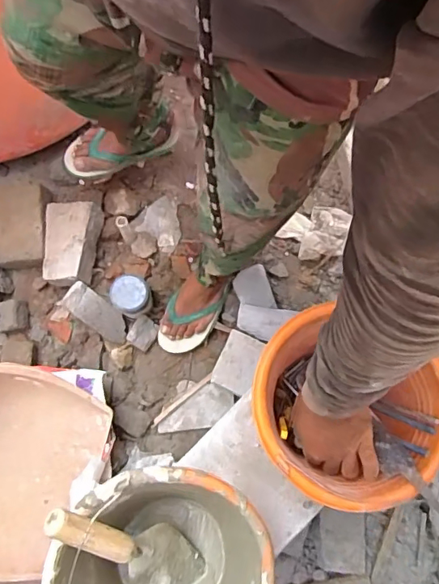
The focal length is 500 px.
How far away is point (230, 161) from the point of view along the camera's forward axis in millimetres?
617

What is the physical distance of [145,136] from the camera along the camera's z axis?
112.5 centimetres

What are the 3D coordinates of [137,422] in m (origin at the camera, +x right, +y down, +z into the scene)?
(-0.203, 0.325, 1.238)

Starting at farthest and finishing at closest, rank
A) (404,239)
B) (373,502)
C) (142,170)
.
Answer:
(142,170) → (373,502) → (404,239)

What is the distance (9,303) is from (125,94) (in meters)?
0.644

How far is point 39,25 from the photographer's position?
66.8 centimetres

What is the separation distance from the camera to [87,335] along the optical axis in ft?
4.254

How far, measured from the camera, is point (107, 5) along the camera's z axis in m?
0.576

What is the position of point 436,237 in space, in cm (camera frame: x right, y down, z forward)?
(11.6, -2.9, 26.8)

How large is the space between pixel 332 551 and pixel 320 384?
2.419 ft

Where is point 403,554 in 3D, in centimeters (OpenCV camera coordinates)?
(43.8, 62.3, 113.5)

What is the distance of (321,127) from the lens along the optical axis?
0.544 meters

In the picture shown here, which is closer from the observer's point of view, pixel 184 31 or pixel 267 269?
pixel 184 31

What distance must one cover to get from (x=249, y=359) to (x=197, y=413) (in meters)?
0.197

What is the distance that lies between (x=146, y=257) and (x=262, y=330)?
0.365m

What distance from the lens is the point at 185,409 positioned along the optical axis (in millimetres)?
1239

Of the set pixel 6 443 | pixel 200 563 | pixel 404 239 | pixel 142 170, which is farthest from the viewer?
pixel 142 170

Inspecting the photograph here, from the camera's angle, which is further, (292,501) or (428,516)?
(428,516)

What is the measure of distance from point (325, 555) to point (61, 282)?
90.1 centimetres

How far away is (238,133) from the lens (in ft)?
1.875

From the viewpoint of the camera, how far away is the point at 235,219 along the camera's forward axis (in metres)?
0.727

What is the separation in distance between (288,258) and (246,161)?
2.388ft

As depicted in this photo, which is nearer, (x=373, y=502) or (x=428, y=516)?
(x=373, y=502)
